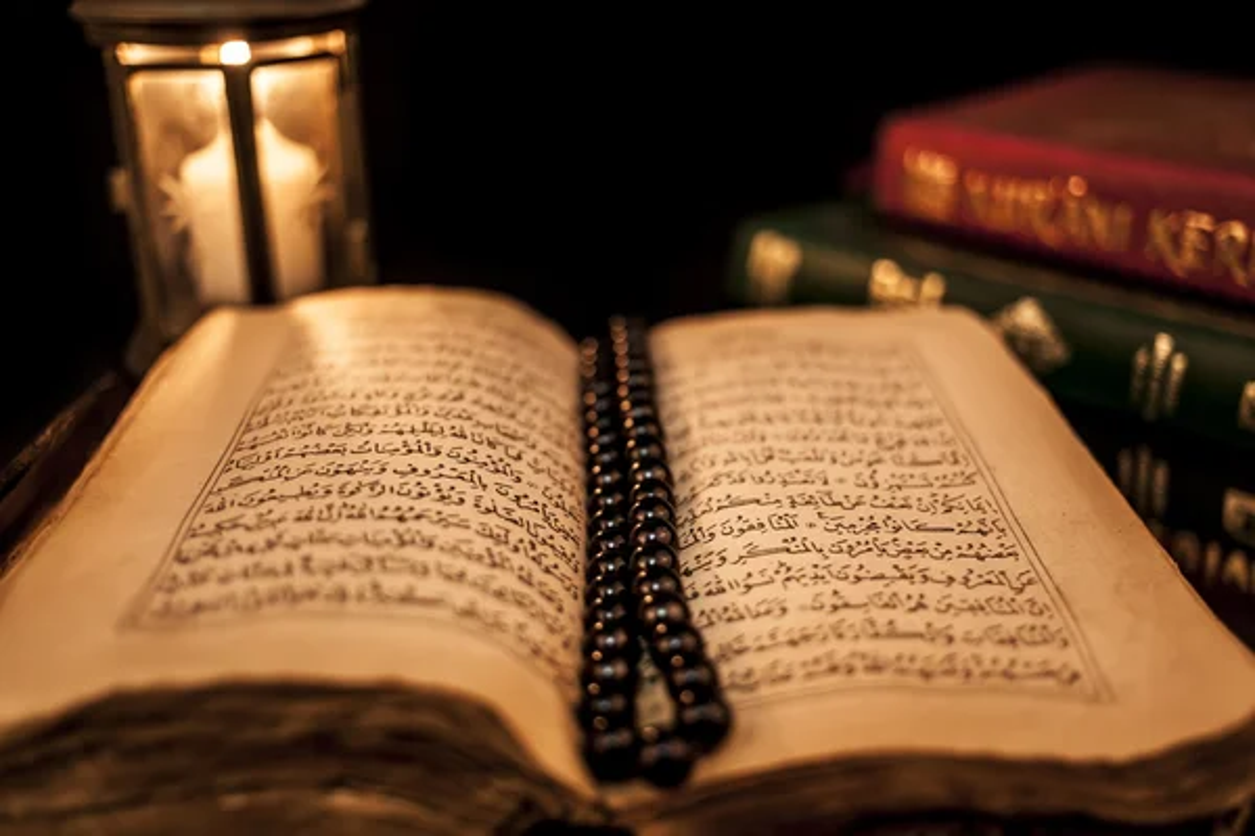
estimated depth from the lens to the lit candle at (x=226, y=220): 81.7 cm
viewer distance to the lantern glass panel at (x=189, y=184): 81.5 cm
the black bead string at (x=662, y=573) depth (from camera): 62.3 cm
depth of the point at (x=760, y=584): 62.3 cm
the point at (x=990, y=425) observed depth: 72.4 cm
